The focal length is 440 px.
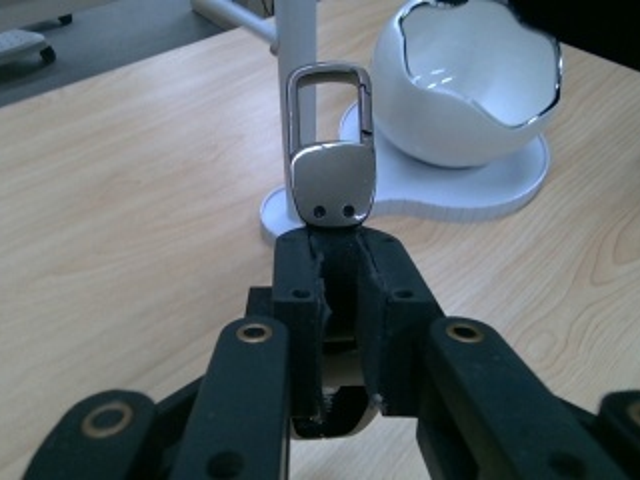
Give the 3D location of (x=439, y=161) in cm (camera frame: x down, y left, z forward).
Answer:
(-5.5, -8.3, 31.1)

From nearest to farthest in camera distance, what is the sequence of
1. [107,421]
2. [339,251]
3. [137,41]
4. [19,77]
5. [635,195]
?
[107,421] → [339,251] → [635,195] → [19,77] → [137,41]

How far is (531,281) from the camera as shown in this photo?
0.950 feet

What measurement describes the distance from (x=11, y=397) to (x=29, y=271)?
0.088 m

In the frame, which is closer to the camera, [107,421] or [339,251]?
[107,421]

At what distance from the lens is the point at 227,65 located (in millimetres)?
463

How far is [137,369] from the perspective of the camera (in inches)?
9.37

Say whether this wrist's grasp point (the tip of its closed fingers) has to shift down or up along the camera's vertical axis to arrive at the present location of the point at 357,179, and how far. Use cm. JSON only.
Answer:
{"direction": "up", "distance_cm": 2.2}

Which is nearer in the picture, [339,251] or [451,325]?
[451,325]

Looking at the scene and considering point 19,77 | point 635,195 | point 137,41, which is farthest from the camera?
point 137,41

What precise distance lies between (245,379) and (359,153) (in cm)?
6.2

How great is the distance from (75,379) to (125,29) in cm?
197.2

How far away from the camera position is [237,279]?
11.03 inches

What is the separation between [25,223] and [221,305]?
169 mm

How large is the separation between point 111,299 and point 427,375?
242 millimetres

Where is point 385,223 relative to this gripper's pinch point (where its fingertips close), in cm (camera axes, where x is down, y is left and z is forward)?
(-2.0, -4.5, 20.4)

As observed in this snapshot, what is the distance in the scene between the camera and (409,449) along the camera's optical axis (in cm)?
21.8

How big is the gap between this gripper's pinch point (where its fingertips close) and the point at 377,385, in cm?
3.7

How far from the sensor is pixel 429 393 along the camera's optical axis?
7.8 cm

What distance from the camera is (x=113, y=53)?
165.7 cm

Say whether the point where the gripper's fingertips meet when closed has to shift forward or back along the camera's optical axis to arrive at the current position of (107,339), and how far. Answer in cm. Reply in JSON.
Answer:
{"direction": "forward", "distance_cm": 13.4}

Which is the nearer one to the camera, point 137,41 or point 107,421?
point 107,421

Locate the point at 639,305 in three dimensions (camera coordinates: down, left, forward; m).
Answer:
(0.040, -0.197, 0.281)

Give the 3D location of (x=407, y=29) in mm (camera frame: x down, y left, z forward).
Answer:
(-153, -62, 318)

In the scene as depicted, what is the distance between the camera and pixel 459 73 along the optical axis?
0.363 m

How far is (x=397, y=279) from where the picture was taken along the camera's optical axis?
0.087m

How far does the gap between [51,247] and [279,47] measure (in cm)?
21.2
